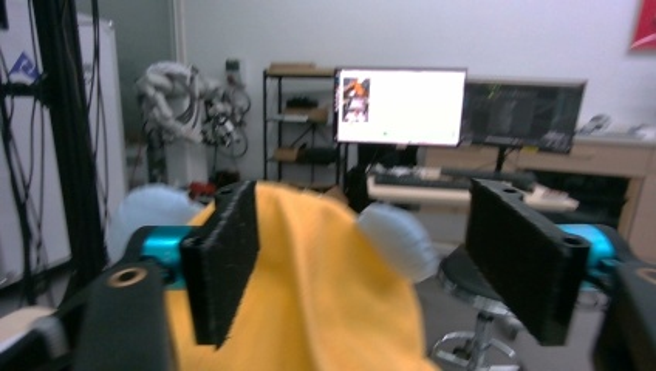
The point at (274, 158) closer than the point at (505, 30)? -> Nope.
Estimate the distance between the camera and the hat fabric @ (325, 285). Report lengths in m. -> I'd estimate 0.15 meters.
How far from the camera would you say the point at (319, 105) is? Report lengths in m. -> Estimated at 3.14 meters.
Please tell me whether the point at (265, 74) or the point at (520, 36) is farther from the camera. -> The point at (265, 74) lies farther out.
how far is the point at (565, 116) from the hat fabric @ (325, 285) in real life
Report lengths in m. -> It's about 1.71 meters.
